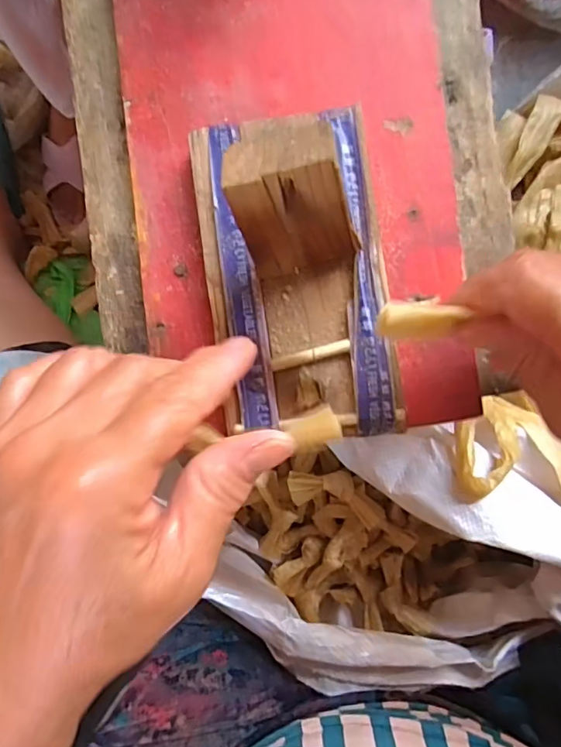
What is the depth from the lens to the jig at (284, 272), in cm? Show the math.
Edge pixels: (299, 116), (342, 435)
True size across the line of sight ≈ 13.7 cm
Size in the image = √((342 − 299)² + (435 − 116)²) = 322 px
Focal length ≈ 520 px
Depth = focal length × true size / size in the image = 520 × 13.7 / 322 = 22.1 cm
